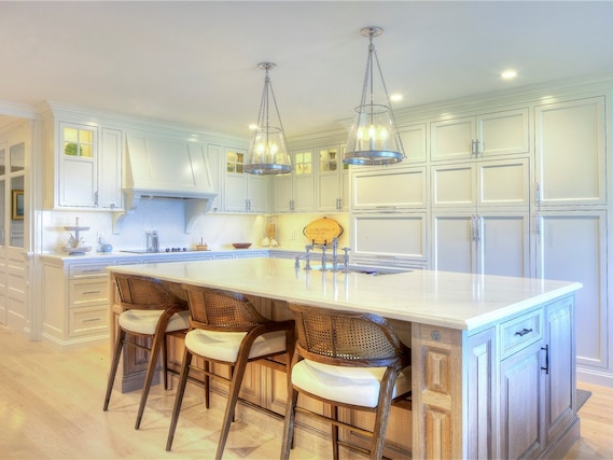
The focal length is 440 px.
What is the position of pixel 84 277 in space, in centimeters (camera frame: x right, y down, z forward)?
(-219, 47, 439)

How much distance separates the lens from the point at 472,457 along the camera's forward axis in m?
1.63

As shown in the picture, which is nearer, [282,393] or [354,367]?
[354,367]

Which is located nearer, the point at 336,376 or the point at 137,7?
the point at 336,376

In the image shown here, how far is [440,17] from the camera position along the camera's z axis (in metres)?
2.56

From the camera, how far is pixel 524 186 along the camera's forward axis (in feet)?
12.6

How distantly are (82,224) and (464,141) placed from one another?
13.5 feet

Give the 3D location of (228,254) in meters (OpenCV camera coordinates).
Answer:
(-0.99, 0.32, 5.66)

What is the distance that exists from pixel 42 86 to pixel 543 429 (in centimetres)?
440

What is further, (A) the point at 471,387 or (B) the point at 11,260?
(B) the point at 11,260

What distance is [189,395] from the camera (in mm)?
3134

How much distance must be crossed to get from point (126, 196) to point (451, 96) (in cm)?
357

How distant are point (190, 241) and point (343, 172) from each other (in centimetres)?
221

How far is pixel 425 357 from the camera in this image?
1662 millimetres

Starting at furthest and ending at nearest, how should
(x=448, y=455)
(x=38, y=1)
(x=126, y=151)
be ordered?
(x=126, y=151)
(x=38, y=1)
(x=448, y=455)

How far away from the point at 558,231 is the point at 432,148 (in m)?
1.36

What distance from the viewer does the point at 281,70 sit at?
342cm

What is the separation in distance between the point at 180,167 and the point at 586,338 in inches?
178

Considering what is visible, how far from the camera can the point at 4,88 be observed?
153 inches

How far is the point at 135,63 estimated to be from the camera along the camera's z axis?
3258 millimetres

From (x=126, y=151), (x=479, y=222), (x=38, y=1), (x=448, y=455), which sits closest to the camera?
(x=448, y=455)

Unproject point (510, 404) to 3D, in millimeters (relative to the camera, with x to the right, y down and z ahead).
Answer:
(851, 730, 1855)

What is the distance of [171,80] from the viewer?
12.0 ft
